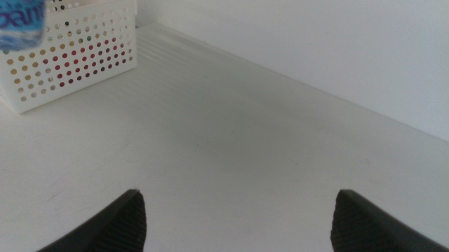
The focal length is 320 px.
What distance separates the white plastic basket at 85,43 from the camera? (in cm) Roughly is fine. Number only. 52
